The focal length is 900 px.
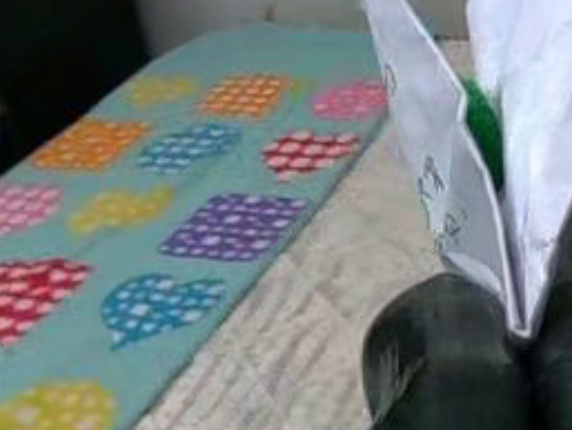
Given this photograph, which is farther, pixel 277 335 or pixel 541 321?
pixel 277 335

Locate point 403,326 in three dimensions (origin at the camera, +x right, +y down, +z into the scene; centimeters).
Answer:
(1.1, 1.1, 8.4)

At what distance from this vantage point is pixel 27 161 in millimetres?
1217

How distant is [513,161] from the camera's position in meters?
0.098

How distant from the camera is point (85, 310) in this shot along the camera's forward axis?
89.5cm

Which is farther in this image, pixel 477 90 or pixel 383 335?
pixel 477 90

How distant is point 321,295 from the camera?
0.840m

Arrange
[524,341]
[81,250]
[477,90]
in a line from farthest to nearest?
[81,250] > [477,90] > [524,341]

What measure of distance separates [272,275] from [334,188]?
0.170 metres

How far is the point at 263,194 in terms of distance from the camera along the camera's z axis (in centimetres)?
102.8

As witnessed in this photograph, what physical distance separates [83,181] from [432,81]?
1056 millimetres

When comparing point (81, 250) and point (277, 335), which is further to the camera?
point (81, 250)

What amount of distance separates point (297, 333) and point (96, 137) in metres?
0.554

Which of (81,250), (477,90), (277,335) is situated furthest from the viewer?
(81,250)

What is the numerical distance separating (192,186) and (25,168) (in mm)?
250

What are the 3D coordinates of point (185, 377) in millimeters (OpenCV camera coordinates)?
(-82, 138, 776)

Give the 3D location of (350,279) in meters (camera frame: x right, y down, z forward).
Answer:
(0.061, 0.062, 0.852)

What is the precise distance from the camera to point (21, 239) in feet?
3.429

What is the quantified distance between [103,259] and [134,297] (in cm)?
9.2

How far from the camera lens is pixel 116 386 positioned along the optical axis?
2.561ft

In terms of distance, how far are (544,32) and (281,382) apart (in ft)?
2.157

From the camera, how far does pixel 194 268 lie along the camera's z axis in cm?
92.1

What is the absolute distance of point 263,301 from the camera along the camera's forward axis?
84.9cm
